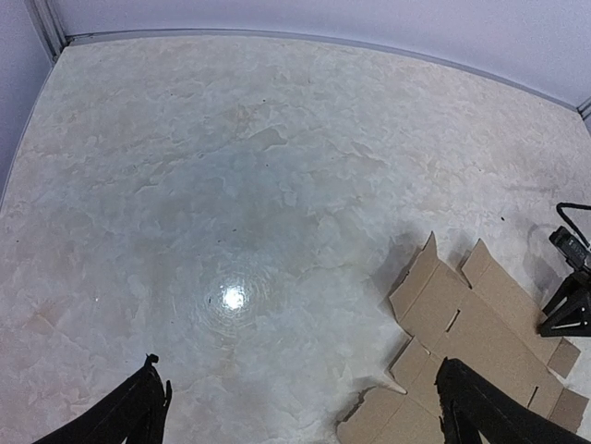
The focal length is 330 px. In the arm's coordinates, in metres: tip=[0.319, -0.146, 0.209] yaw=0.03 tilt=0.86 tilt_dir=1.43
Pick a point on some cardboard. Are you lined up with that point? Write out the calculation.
Cardboard: pixel (478, 319)
Spot straight below the gripper: (258, 361)
Gap right in the image ≈ 0.252 m
Gap up in the image ≈ 0.028 m
Image right, in the arm's axes = (cos(yaw), sin(yaw)) = (cos(0.03), sin(0.03)) = (1.000, 0.030)
Image up, in the arm's axes = (-sin(yaw), cos(yaw)) = (-0.030, 1.000)
Move = gap right × image right + gap up × image up = 0.252 × (1.000, 0.030) + 0.028 × (-0.030, 1.000) = (0.251, 0.036) m
Target = tip + move = (0.319, -0.146) + (0.251, 0.036) = (0.570, -0.110) m
Length of the move = √(0.251² + 0.036²) = 0.254 m
Lined up (within 0.02 m)? 0.254 ≥ 0.02, so no
